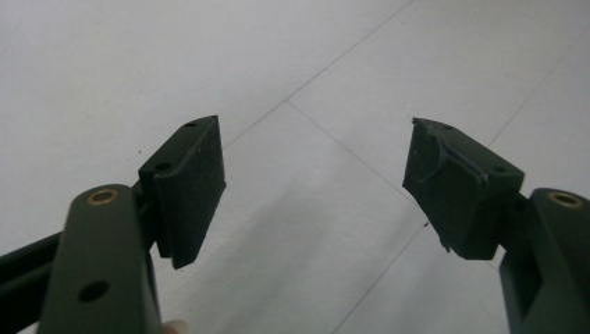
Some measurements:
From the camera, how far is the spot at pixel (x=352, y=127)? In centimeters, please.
approximately 16 centimeters
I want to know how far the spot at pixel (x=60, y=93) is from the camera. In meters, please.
approximately 0.17 meters
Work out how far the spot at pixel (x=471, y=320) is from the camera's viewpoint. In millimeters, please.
approximately 115 millimeters
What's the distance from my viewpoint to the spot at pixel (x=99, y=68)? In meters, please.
approximately 0.18 meters
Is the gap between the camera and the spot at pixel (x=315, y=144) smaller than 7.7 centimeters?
no
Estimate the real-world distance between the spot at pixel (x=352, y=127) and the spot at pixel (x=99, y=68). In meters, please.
approximately 0.15 meters
